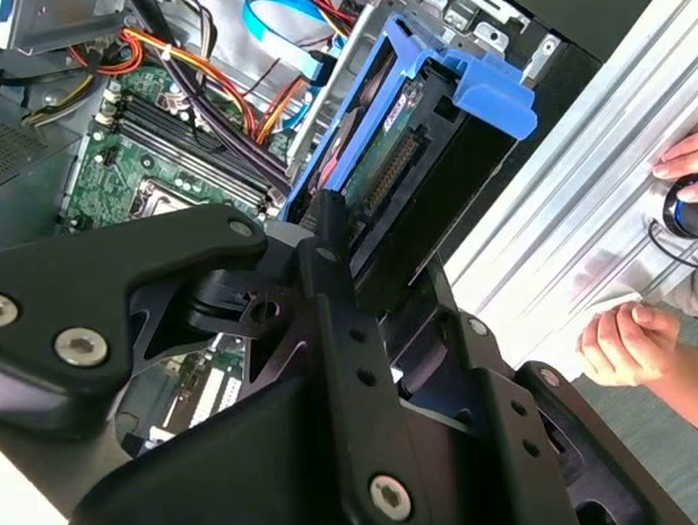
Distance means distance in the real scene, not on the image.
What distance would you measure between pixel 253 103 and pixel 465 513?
0.388 m

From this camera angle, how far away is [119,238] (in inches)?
3.50

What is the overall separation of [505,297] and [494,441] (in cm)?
43.3

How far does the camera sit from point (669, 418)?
5.513 feet

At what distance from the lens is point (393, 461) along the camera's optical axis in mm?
70

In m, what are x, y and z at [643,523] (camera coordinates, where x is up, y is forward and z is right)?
(-0.045, 0.089, 0.050)

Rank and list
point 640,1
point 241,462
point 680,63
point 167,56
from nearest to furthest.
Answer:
point 241,462, point 640,1, point 167,56, point 680,63

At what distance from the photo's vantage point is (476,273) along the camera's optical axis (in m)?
0.490

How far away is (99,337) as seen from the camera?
69 mm

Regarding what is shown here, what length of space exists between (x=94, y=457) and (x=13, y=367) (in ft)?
0.051

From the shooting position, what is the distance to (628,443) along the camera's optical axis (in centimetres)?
175.4

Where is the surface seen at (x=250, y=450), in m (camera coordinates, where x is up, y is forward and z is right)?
(-0.025, 0.069, -0.013)

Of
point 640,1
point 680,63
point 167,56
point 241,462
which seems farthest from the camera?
point 680,63

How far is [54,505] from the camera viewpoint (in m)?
0.059

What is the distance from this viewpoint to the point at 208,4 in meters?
0.387

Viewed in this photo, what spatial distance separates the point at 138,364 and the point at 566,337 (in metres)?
0.494

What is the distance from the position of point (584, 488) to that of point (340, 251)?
70 millimetres

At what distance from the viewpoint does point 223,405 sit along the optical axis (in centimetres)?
49.0

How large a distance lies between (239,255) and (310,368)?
0.030 meters

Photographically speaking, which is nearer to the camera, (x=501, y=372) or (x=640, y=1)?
(x=501, y=372)

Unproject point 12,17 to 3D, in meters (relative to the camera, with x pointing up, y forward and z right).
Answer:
(0.118, 0.248, -0.163)

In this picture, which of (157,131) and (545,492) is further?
(157,131)
